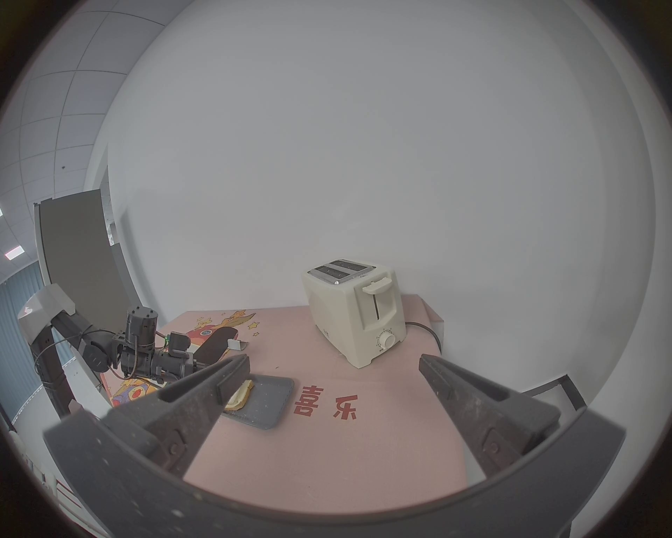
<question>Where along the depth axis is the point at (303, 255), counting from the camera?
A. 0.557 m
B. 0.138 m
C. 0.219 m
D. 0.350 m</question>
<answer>A. 0.557 m</answer>
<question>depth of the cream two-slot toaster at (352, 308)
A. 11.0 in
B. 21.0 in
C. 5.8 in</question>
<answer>A. 11.0 in</answer>
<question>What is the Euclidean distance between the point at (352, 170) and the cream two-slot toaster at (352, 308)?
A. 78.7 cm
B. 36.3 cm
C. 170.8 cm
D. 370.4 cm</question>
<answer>B. 36.3 cm</answer>
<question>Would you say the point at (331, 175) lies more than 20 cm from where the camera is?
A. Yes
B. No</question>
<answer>A. Yes</answer>
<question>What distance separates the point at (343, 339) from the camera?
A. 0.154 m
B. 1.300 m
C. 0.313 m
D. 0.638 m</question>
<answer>C. 0.313 m</answer>
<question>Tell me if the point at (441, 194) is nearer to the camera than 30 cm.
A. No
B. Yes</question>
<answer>A. No</answer>
